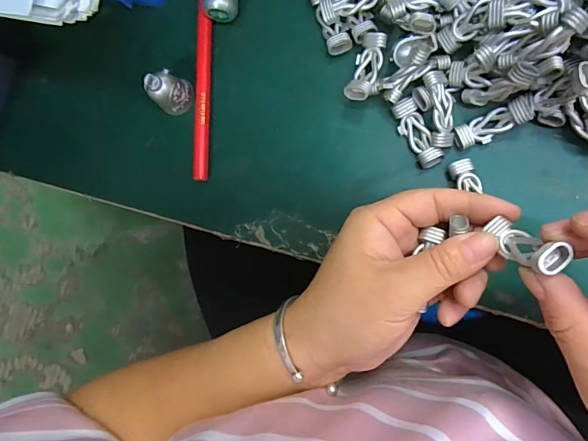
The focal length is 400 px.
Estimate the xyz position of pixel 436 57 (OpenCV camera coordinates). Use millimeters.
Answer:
(86, -99, 227)

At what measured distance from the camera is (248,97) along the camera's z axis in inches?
10.73

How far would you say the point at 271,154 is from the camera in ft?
0.888

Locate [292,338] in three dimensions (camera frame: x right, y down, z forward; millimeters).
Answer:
(0, 60, 209)

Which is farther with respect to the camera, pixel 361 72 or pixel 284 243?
pixel 284 243

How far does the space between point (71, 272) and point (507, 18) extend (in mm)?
1291

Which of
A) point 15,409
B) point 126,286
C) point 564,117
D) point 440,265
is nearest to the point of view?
point 440,265

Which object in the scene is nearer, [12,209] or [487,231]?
[487,231]

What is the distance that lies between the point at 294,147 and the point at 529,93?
15.0cm

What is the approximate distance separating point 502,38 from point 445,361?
0.243m

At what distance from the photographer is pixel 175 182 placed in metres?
0.282

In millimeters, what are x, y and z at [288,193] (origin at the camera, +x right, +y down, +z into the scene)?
(-3, -18, 269)

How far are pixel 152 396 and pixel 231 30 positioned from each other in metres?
0.234

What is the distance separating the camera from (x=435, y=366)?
31.5 centimetres

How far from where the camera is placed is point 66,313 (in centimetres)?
124.5

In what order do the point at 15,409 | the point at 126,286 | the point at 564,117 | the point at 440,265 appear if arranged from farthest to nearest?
the point at 126,286 > the point at 15,409 > the point at 564,117 > the point at 440,265

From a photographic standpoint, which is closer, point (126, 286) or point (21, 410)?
point (21, 410)

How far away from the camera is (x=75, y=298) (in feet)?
4.036

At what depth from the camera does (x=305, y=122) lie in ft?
0.865

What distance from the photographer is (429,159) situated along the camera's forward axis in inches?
9.28

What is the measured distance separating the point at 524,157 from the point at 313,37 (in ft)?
0.513

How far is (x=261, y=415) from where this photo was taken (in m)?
0.200

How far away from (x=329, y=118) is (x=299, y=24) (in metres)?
0.067
